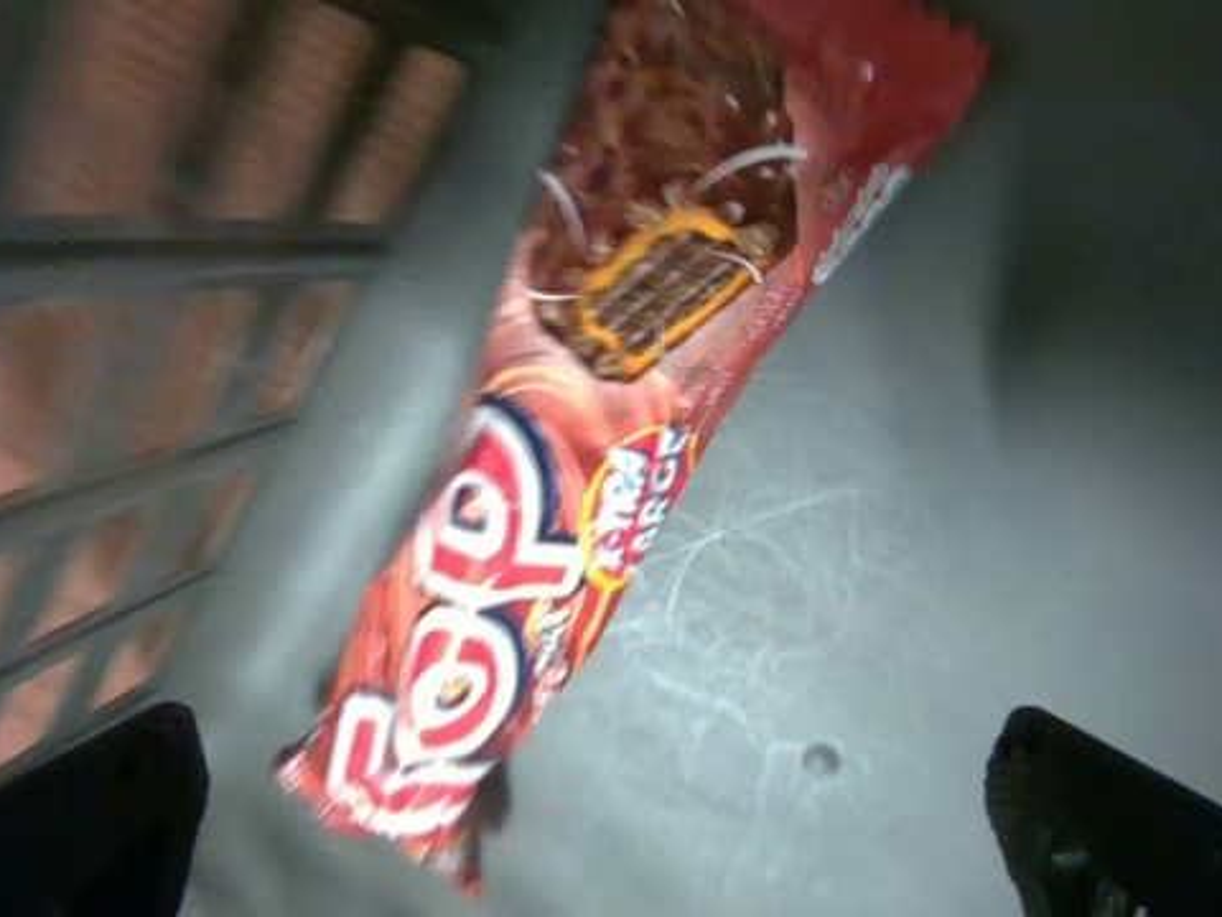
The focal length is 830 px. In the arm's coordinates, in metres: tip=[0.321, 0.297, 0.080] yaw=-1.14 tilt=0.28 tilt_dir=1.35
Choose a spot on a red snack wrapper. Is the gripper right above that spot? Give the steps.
Red snack wrapper: pixel (767, 105)
Going straight down, the gripper lands at: (655, 556)
Offset right in the picture ≈ 0.015 m
Offset up in the picture ≈ 0.073 m
Picture right, in the arm's axes = (cos(yaw), sin(yaw)) = (cos(-1.14), sin(-1.14)) = (0.418, -0.909)
Picture up, in the arm's axes = (-sin(yaw), cos(yaw)) = (0.909, 0.418)
Move = offset right · picture right + offset up · picture up = 0.015 · (0.418, -0.909) + 0.073 · (0.909, 0.418) = (0.073, 0.017) m
New position = tip + move = (0.321, 0.297) + (0.073, 0.017) = (0.394, 0.314) m
Length of the move = √(0.073² + 0.017²) = 0.075 m
Lined up (within 0.02 m)? 0.075 ≥ 0.02, so no
